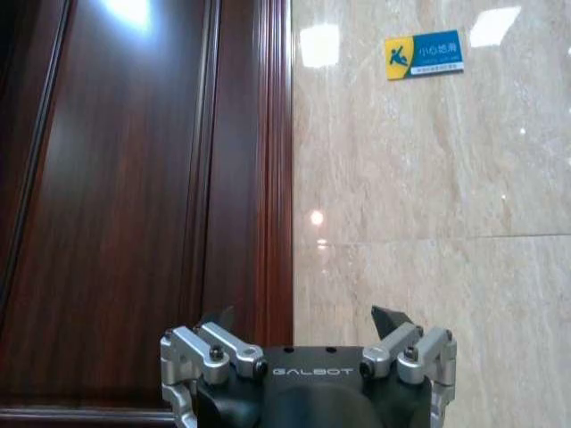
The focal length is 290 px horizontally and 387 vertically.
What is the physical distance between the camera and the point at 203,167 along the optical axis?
0.612 meters

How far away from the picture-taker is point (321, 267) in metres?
0.435

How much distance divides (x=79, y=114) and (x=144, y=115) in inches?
6.82

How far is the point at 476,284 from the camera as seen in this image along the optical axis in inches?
15.68

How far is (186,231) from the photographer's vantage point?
0.589m

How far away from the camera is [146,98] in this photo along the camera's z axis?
0.671m

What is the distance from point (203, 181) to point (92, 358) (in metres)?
0.337

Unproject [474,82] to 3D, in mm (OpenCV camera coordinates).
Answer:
(301, -166, 465)

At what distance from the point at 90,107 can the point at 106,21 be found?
191mm

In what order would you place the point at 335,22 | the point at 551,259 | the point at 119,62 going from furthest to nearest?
the point at 119,62 > the point at 335,22 > the point at 551,259

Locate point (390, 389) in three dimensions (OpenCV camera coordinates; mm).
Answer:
(47, 59, 133)

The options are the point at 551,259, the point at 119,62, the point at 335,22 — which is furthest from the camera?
the point at 119,62

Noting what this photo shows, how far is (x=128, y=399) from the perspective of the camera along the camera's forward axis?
1.743 feet

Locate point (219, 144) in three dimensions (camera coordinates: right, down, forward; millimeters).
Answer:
(-146, -121, 618)

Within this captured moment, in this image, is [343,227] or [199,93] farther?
[199,93]

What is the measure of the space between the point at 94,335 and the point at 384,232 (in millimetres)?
569

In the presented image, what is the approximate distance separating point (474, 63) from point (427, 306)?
312 mm

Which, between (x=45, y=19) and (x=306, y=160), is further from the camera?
(x=45, y=19)

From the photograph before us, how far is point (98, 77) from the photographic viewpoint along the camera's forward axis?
0.706m

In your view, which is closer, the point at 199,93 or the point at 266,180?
the point at 266,180

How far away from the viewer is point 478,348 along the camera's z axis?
0.381 m

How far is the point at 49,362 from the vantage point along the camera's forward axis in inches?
22.42

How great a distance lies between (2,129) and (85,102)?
0.211m
